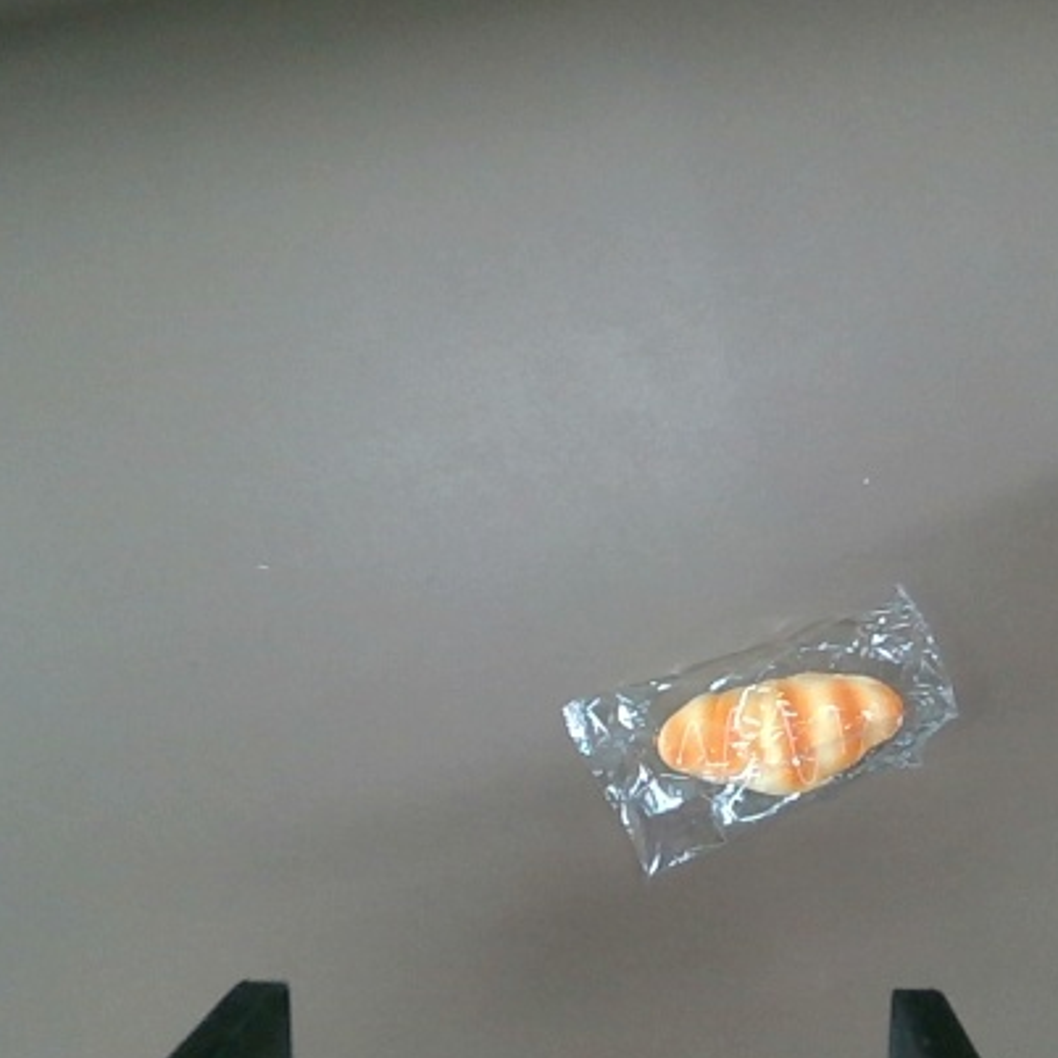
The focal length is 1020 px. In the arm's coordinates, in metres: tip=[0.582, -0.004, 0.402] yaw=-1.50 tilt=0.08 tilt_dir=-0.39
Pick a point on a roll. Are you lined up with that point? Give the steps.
Roll: pixel (780, 730)
Going straight down, the gripper lands at: (607, 648)
Offset right in the picture ≈ 0.091 m
Offset up in the picture ≈ -0.043 m
Picture right, in the arm's axes = (cos(yaw), sin(yaw)) = (cos(-1.50), sin(-1.50)) = (0.071, -0.997)
Picture up, in the arm's axes = (-sin(yaw), cos(yaw)) = (0.997, 0.071)
Move = offset right * picture right + offset up * picture up = 0.091 * (0.071, -0.997) + (-0.043) * (0.997, 0.071) = (-0.036, -0.094) m
Goal = tip + move = (0.582, -0.004) + (-0.036, -0.094) = (0.546, -0.098) m
Length of the move = sqrt((-0.036)^2 + (-0.094)^2) = 0.101 m
Lined up (within 0.02 m)? 0.101 >= 0.02, so no
